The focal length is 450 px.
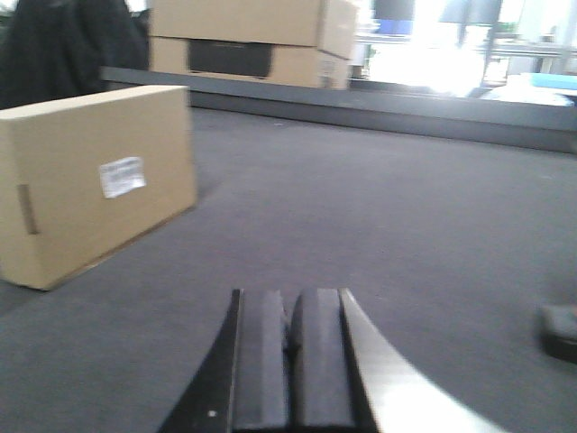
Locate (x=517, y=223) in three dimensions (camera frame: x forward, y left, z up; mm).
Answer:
(538, -274, -25)

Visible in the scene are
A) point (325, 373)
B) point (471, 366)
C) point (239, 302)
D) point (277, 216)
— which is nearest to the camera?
point (325, 373)

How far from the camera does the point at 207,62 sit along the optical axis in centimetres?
113.4

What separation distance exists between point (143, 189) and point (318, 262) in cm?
20.5

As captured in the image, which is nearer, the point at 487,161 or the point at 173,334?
the point at 173,334

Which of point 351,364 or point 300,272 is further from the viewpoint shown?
point 300,272

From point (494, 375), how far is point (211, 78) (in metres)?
0.857

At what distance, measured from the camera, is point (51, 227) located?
386 mm

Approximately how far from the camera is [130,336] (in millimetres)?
340

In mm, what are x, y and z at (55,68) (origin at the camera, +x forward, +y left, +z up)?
(1488, 763, 442)

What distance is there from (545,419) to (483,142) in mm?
670

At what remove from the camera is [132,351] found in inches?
12.78

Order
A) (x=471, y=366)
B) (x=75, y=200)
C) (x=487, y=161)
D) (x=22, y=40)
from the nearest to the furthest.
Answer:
(x=471, y=366) < (x=75, y=200) < (x=487, y=161) < (x=22, y=40)

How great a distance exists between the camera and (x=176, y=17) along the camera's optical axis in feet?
3.705

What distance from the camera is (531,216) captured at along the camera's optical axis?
558 millimetres

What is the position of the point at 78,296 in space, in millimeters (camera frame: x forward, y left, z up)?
(385, 178, -80)

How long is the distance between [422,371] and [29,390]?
0.260 meters

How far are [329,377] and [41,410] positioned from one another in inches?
10.42

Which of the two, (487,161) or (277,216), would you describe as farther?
(487,161)

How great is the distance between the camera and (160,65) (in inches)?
47.04

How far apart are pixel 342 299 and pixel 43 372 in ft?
0.917

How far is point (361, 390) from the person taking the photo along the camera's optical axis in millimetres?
79

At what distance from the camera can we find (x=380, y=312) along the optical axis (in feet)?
1.223
